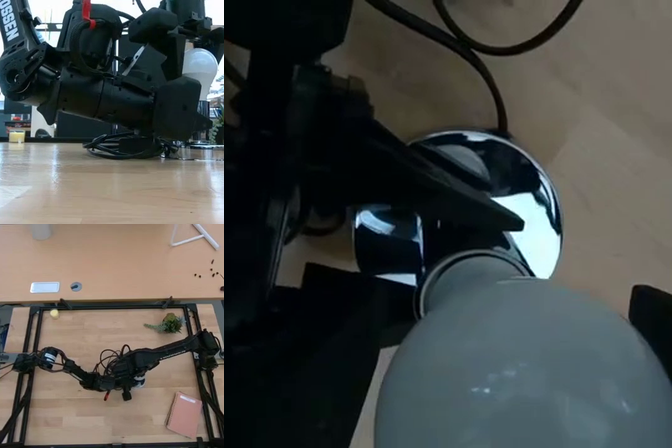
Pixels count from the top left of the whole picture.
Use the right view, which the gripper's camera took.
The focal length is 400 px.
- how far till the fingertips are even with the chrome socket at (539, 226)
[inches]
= 3.5
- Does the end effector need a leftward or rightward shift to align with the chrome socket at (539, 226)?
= right
